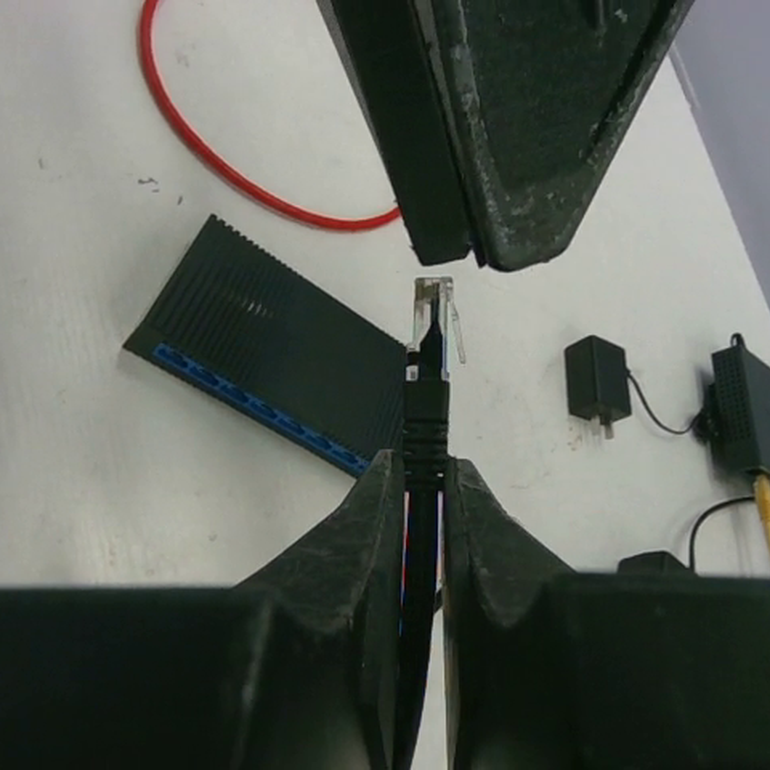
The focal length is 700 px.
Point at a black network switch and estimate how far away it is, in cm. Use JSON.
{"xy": [259, 345], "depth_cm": 30.0}
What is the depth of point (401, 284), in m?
0.400
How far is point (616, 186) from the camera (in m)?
0.589
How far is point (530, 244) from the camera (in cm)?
10.3
